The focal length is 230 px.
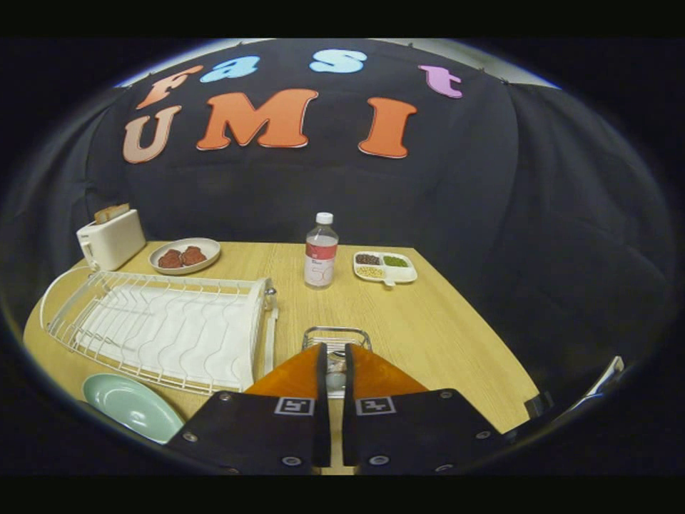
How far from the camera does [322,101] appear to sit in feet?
1.71

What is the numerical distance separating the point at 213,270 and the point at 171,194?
404 mm

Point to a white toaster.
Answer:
[110,238]

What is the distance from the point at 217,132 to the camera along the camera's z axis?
20.49 inches

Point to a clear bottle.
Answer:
(321, 254)

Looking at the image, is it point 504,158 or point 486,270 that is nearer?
point 504,158

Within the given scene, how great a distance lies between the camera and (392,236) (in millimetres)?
791

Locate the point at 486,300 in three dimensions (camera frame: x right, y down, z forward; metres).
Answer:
(0.552, 0.183, 0.732)

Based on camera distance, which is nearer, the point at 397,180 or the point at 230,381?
the point at 230,381

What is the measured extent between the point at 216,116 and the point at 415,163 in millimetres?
658

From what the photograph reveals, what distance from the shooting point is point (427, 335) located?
384 millimetres

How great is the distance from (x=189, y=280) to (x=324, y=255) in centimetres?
27.9

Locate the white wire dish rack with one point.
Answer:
(165, 329)

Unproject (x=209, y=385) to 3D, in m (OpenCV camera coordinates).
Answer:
(-0.172, 0.193, 0.217)

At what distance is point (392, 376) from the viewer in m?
0.09

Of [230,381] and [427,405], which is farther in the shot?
[230,381]

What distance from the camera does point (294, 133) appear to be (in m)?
0.57

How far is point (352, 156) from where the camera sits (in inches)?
24.89

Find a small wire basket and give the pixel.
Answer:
(337, 333)

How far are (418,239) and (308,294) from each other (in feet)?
1.69

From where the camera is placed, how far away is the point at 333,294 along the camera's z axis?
18.76 inches

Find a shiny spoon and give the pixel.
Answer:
(335, 371)

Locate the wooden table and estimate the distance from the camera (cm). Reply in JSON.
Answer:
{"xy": [437, 335], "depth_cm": 38.4}
